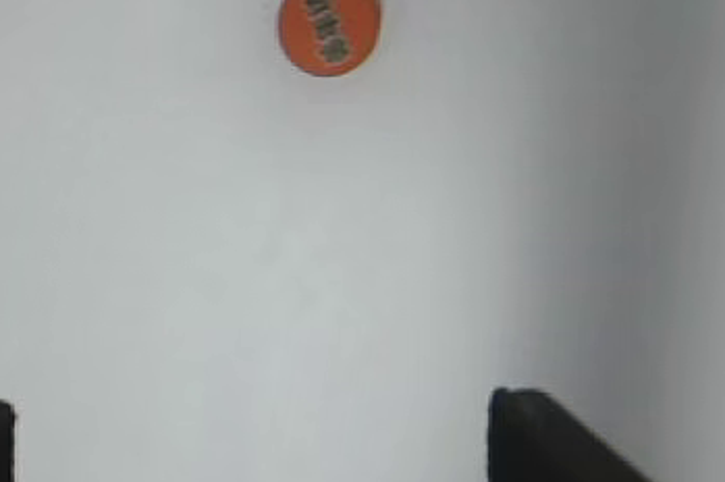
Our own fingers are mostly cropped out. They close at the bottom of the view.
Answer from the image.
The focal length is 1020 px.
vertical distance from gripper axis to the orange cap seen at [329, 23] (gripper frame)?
Up: 17 mm

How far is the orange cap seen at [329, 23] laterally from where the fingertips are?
Right: 24 mm

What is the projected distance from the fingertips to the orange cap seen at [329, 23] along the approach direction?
Approximately 176 mm

